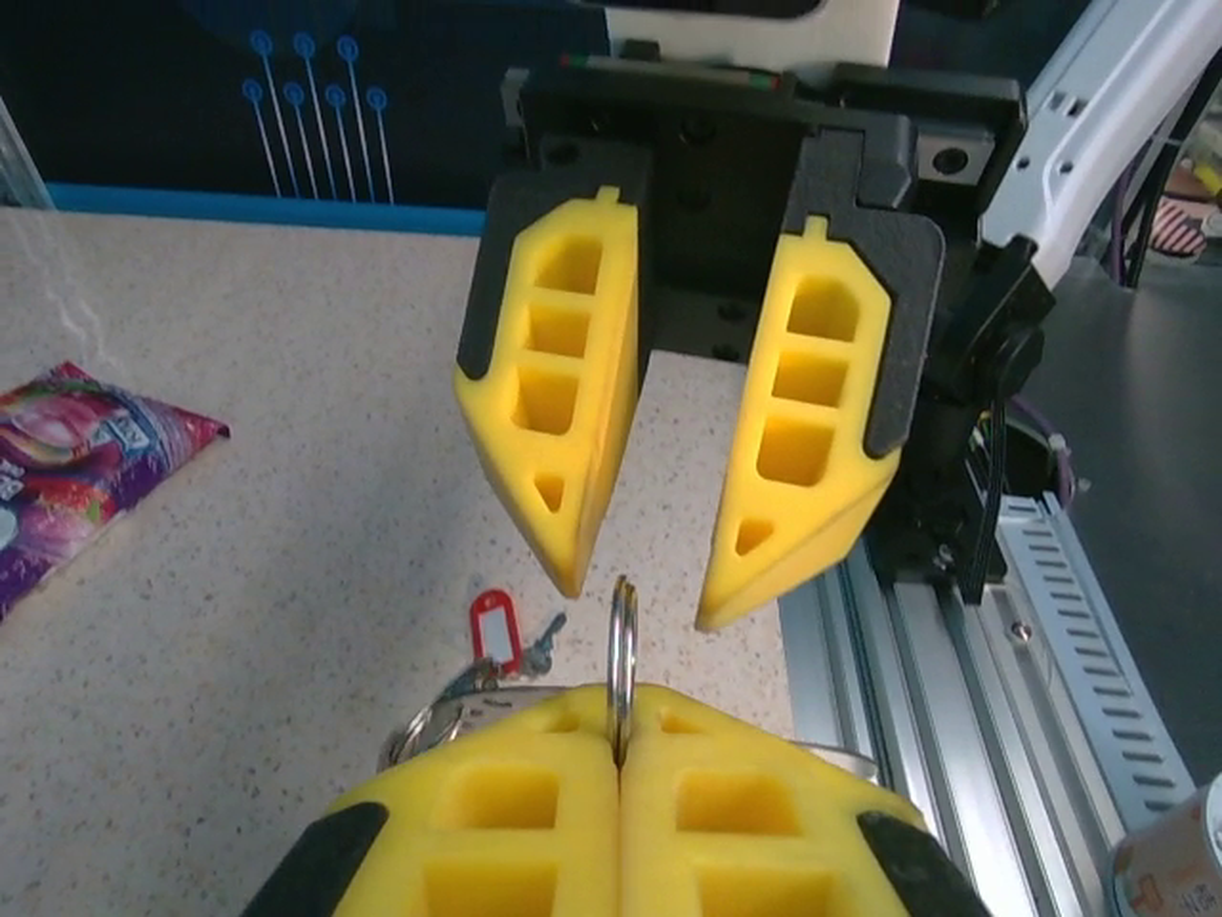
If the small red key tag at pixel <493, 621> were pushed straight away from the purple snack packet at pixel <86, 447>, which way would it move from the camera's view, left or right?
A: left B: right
B
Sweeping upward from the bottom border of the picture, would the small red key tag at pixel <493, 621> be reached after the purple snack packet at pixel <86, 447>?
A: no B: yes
A
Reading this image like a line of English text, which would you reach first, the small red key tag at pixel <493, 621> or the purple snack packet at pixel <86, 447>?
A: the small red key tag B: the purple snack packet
B
